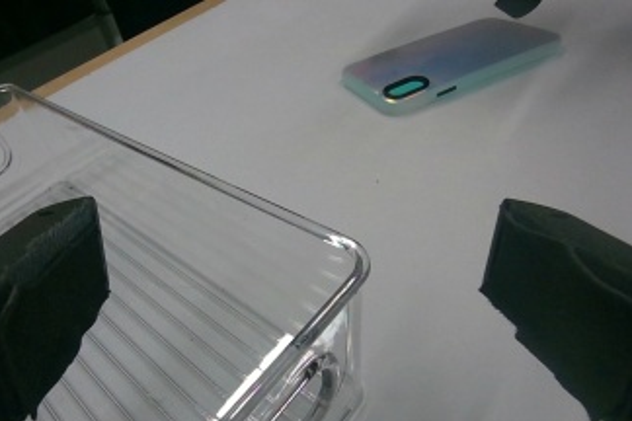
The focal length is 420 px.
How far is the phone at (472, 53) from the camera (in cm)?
32.7
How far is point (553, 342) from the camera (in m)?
0.073
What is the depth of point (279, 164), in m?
0.268
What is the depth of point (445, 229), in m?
0.205
